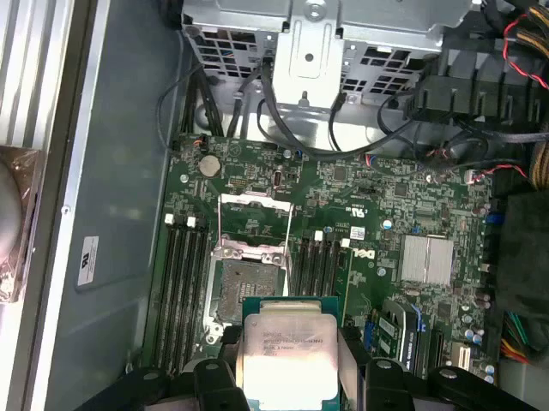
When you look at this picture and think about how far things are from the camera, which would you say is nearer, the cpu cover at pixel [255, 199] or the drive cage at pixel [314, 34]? The drive cage
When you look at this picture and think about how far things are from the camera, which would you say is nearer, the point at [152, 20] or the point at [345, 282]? The point at [152, 20]
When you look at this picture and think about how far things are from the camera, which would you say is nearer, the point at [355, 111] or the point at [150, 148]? The point at [150, 148]
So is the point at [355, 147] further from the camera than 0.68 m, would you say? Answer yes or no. No
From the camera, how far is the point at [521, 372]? 0.280 m
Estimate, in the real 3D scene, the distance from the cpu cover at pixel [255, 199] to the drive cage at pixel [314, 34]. 0.146 m
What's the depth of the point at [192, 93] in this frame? 0.342 m
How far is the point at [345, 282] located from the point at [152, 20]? 0.268 m
